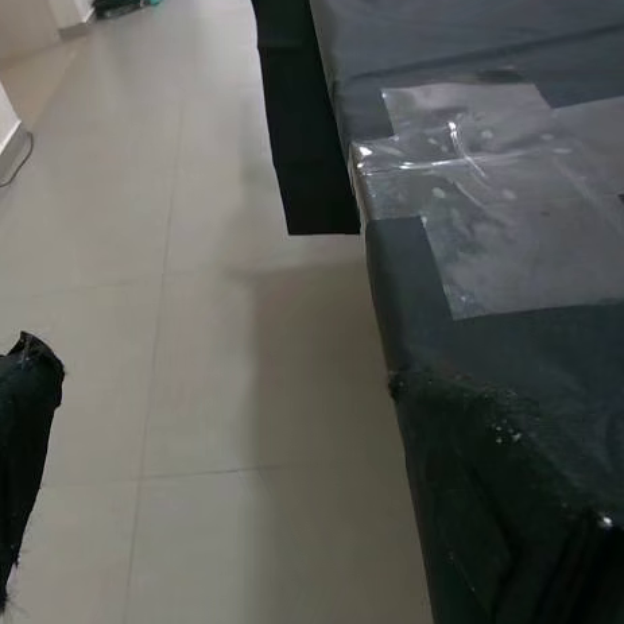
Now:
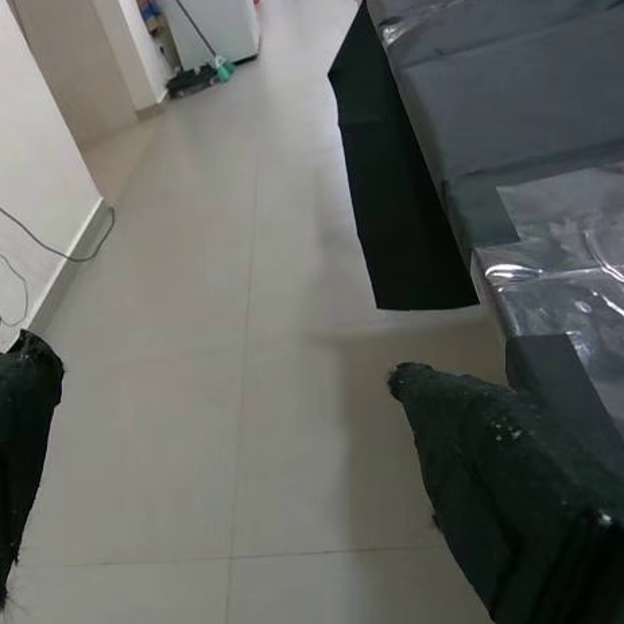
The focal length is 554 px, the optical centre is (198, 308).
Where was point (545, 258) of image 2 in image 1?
[413, 151]
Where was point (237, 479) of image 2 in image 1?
[149, 405]
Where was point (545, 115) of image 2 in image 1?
[436, 23]
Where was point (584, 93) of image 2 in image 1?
[474, 4]
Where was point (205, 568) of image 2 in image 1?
[114, 488]
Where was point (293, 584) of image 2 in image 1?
[197, 500]
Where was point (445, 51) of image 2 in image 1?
out of view
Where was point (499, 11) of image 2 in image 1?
out of view
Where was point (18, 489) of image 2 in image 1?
on the gripper
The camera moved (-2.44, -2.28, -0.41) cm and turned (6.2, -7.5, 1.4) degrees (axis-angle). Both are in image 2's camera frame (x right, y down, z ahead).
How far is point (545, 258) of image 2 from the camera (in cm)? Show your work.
In image 1: (413, 151)
Lens distortion: small
With the camera's turn undone = (413, 151) rotated by (-6.2, 7.5, -1.4) degrees = (491, 200)
Shift in y = 200 - 258 = -58 px
Pixels from centre = 200 - 308 = -108 px
Depth = (focal length * move down - pixels from centre * move ahead) / shift = (554 * (-2.28) - (-108) * (-0.41)) / (-58) = (-1263.12 - 44.28) / (-58) = -1307.4 / (-58) = 22.5 cm
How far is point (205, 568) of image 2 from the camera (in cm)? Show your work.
In image 1: (114, 488)
Lens distortion: small
With the camera's turn undone = (114, 488) rotated by (-6.2, 7.5, -1.4) degrees = (191, 556)
Shift in x = 191 - 205 = -14 px
Pixels from centre = 191 - 198 = -7 px
Depth = (focal length * move right - pixels from centre * move ahead) / shift = (554 * (-2.44) - (-7) * (-0.41)) / (-14) = (-1351.76 - 2.87) / (-14) = -1354.63 / (-14) = 96.8 cm
